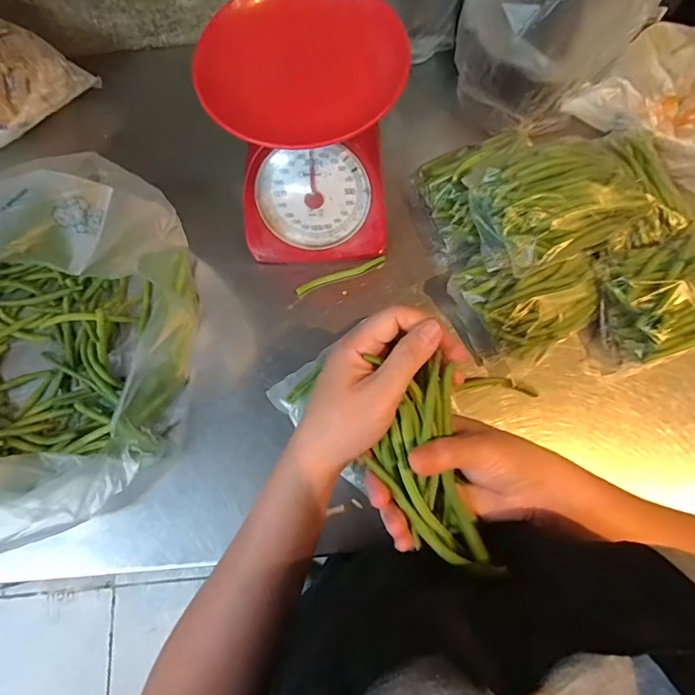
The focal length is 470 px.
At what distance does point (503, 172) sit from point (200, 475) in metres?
0.379

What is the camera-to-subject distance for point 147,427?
0.409 m

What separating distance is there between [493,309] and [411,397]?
158mm

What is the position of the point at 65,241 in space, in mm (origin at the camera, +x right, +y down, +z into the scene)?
(-173, -66, 282)

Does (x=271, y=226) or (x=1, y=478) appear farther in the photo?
(x=271, y=226)

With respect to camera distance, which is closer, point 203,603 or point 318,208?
point 203,603

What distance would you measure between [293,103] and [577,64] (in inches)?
11.09

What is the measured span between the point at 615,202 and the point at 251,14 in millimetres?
325

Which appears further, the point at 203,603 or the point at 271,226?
the point at 271,226

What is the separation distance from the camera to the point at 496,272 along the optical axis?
40.6cm

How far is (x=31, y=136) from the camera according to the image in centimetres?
53.8

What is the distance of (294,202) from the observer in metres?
0.441

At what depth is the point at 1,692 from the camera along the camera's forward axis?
3.759 feet

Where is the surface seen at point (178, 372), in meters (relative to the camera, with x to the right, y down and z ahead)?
(-0.159, 0.022, 0.440)

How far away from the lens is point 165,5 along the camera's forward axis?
1.732 ft

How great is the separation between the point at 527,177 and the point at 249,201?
246mm

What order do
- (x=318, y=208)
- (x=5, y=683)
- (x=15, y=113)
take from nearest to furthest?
(x=318, y=208) → (x=15, y=113) → (x=5, y=683)

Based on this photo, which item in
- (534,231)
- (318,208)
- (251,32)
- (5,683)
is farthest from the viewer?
(5,683)

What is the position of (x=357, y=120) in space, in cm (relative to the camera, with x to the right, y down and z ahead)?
(0.7, -17.0, 34.0)

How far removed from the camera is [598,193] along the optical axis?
387 millimetres

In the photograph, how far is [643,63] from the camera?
1.507 ft

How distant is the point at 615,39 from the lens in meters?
0.415

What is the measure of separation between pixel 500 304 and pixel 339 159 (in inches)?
7.53
